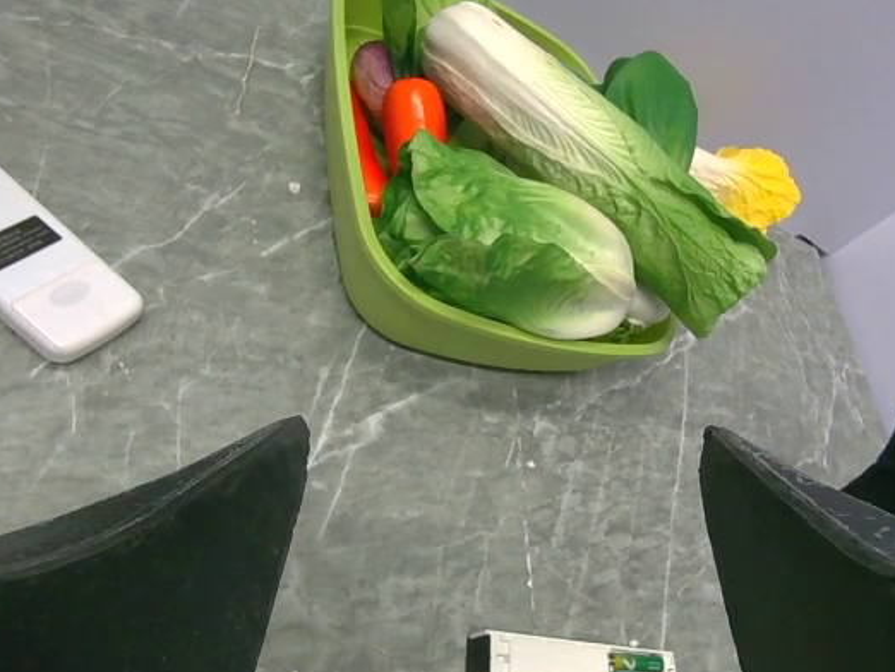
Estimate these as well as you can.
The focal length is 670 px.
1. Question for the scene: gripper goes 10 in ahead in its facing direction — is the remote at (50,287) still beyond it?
No
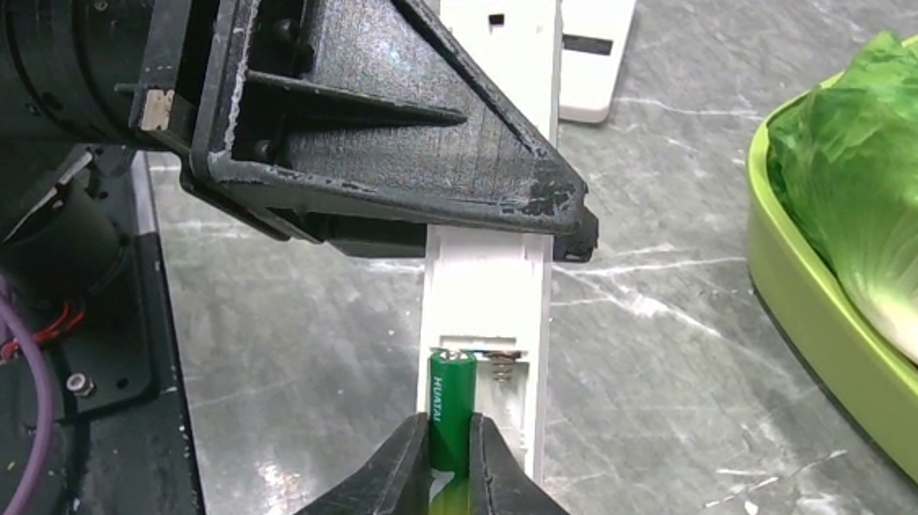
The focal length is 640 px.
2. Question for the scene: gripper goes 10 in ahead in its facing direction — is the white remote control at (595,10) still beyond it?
Yes
